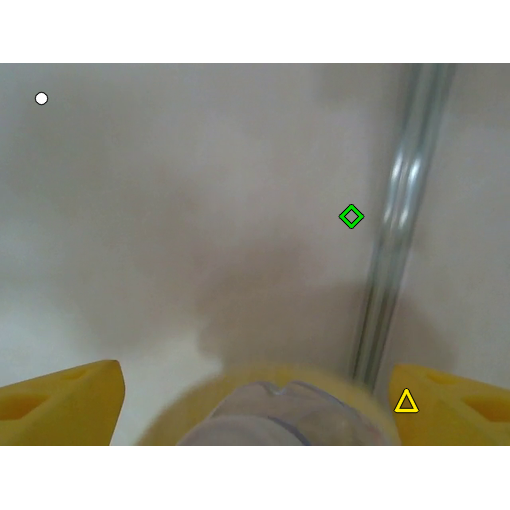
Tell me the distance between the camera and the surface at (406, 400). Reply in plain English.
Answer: It's about 3.3 inches away.
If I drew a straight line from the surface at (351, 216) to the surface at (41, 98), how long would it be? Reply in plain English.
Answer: Straight line: 13.6 inches.
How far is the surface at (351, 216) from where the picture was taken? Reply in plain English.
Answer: About 15.9 inches from the camera.
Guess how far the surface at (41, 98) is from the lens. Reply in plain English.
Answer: Approximately 10.3 inches.
